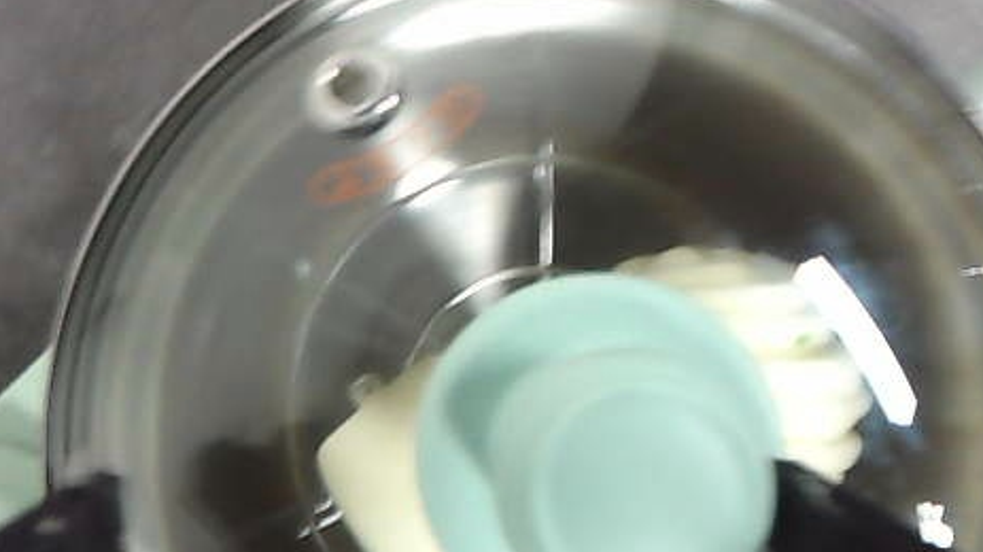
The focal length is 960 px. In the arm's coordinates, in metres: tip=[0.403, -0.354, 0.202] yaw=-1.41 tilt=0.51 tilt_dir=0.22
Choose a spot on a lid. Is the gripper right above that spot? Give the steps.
Lid: pixel (495, 113)
Spot straight below the gripper: (455, 494)
Error right in the image ≈ 0.007 m
Error up in the image ≈ 0.061 m
Image right, in the arm's axes = (cos(yaw), sin(yaw)) = (cos(-1.41), sin(-1.41)) = (0.160, -0.987)
Image up, in the arm's axes = (-sin(yaw), cos(yaw)) = (0.987, 0.160)
Move = error right × image right + error up × image up = 0.007 × (0.160, -0.987) + 0.061 × (0.987, 0.160) = (0.061, 0.003) m
New position = tip + move = (0.403, -0.354) + (0.061, 0.003) = (0.464, -0.351) m
Length of the move = √(0.061² + 0.003²) = 0.061 m
Lined up (within 0.02 m)? 0.061 ≥ 0.02, so no
